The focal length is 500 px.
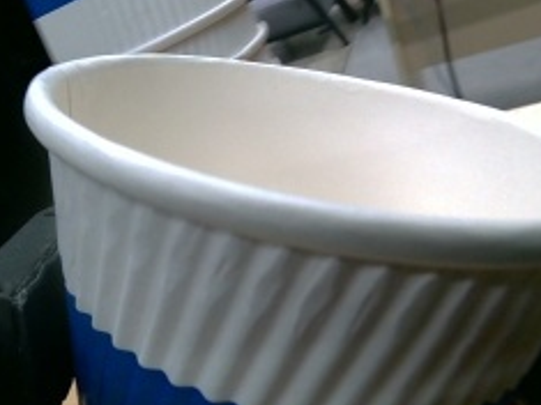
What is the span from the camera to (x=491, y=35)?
4.646 feet

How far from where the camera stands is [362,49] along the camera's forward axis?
2.941 metres

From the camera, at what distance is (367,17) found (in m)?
3.529

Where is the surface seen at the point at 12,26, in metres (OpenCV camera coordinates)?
(-0.678, -0.463, 1.266)

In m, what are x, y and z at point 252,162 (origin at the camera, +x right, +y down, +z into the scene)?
(-0.005, -0.010, 0.122)

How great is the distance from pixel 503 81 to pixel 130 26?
210.8 centimetres

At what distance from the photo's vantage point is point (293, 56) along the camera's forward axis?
3402mm

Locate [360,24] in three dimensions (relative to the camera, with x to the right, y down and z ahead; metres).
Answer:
(0.608, -1.221, 3.457)

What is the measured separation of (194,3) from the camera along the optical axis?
0.157 meters

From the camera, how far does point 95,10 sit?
0.152m

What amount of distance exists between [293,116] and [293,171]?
1.3cm

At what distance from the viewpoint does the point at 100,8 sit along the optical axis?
152mm

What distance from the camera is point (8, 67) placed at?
4.282ft

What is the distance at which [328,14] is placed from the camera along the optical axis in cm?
325.9

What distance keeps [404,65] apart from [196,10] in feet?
4.779
